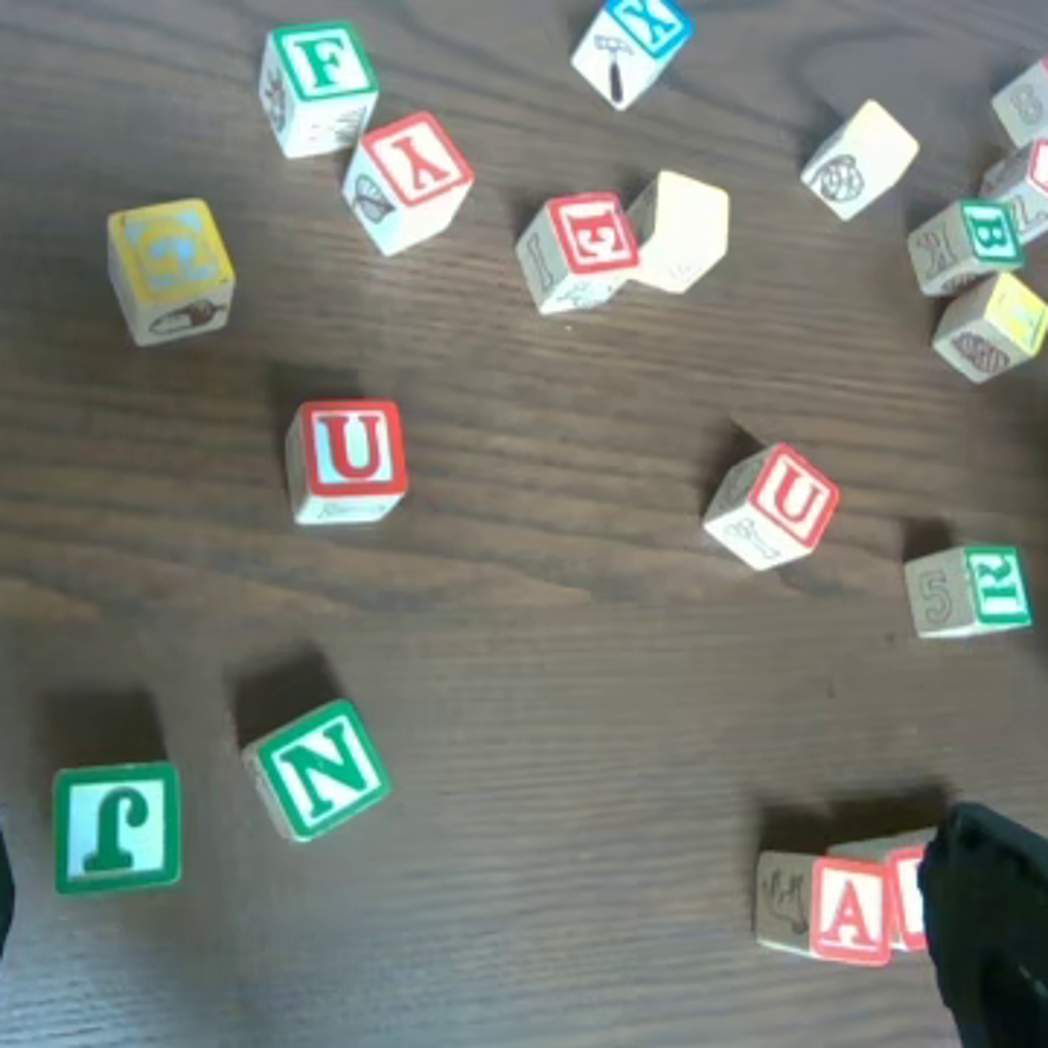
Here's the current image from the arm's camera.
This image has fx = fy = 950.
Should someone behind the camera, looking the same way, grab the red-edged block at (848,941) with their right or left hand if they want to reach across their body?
Left
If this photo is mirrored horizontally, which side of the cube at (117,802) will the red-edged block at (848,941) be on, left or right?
Left
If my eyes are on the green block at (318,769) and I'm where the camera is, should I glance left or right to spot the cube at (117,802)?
Left
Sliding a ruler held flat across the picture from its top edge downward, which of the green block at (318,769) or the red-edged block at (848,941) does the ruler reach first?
The green block
